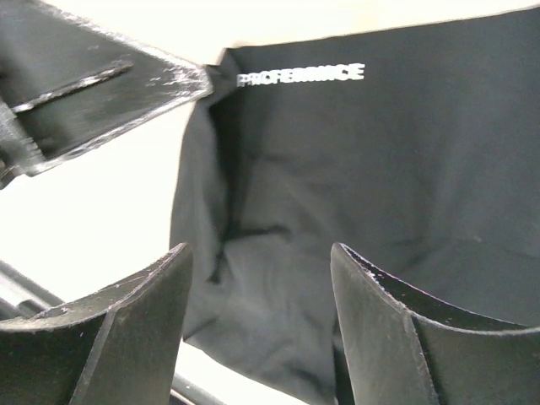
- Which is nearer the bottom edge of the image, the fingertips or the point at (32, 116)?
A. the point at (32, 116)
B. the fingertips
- B
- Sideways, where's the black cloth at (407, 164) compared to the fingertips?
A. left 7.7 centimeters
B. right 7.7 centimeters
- B
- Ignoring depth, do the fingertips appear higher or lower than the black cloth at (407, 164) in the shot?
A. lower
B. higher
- A
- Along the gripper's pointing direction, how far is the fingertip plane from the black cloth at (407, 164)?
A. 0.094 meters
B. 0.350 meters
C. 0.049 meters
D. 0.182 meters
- C
